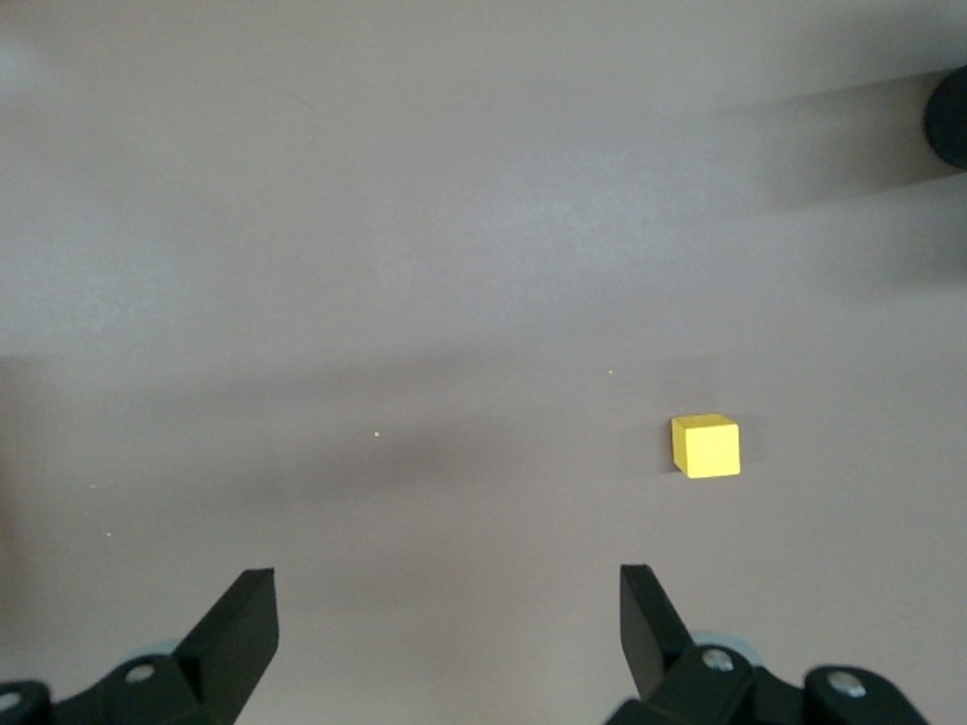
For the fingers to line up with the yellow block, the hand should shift 22 centimeters right.
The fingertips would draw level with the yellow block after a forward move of 38 centimeters.
